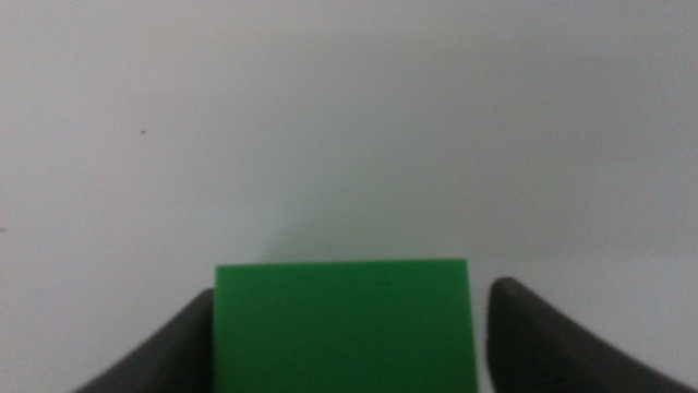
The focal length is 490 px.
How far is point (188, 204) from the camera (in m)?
0.16
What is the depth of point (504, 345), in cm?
10.8
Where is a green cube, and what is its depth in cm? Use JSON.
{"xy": [338, 326], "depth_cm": 10.1}
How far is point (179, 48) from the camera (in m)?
0.17
